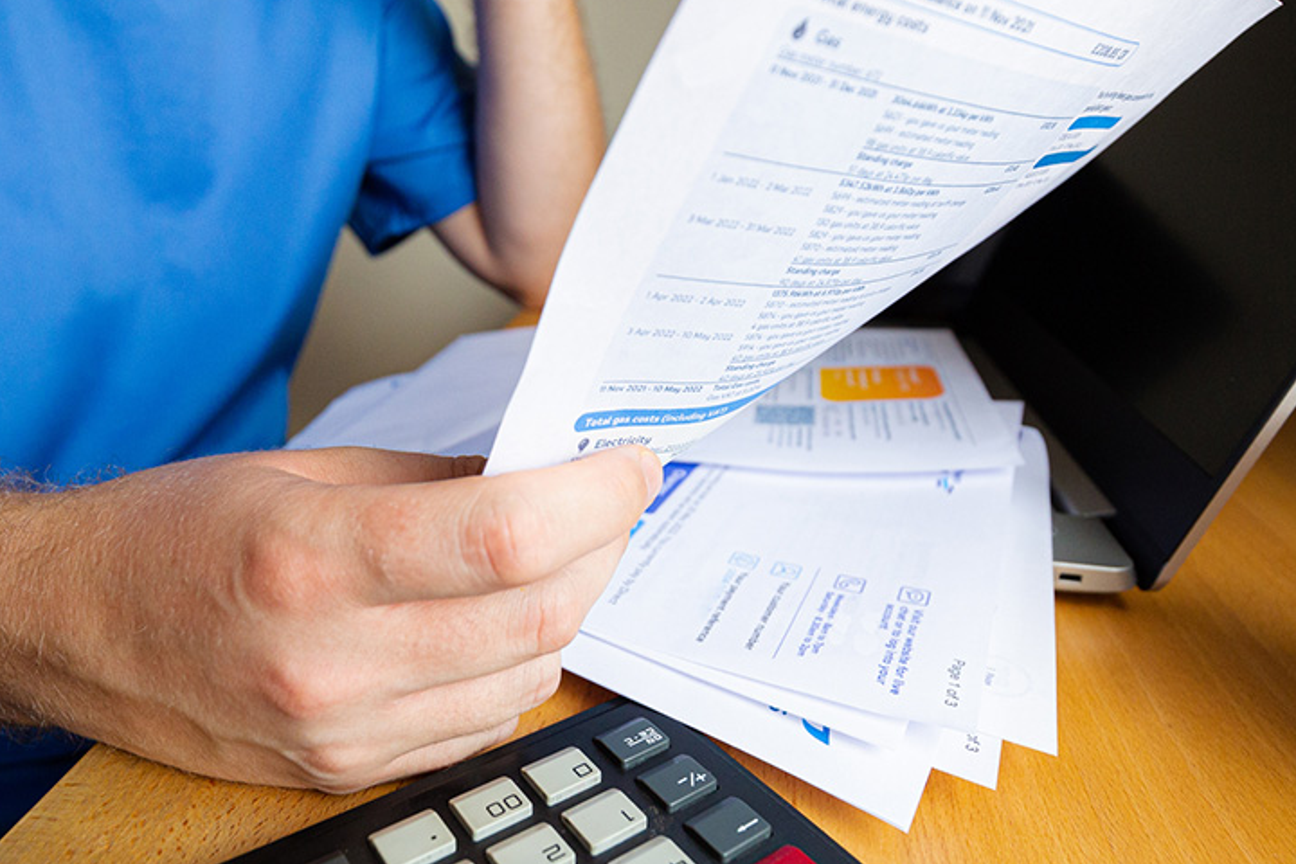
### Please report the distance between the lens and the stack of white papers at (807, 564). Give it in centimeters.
36.5

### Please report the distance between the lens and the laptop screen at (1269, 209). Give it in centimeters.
39.6

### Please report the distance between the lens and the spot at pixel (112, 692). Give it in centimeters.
28.9

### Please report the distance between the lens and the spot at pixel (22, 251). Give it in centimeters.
49.9

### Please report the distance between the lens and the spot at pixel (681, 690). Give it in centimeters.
31.5

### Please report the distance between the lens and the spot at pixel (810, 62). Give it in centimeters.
24.1

